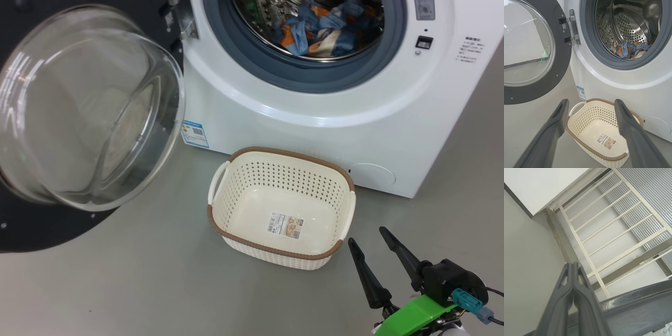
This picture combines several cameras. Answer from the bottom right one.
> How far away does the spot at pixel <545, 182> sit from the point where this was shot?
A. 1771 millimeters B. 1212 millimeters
B
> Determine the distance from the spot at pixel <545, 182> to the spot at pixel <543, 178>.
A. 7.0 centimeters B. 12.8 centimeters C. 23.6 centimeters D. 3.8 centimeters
D
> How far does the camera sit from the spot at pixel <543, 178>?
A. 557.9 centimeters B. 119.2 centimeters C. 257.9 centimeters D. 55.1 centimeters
B
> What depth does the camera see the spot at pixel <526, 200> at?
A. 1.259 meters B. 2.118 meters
A
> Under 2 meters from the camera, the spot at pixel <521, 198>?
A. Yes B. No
A
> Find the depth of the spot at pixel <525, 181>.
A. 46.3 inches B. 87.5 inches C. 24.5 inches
A
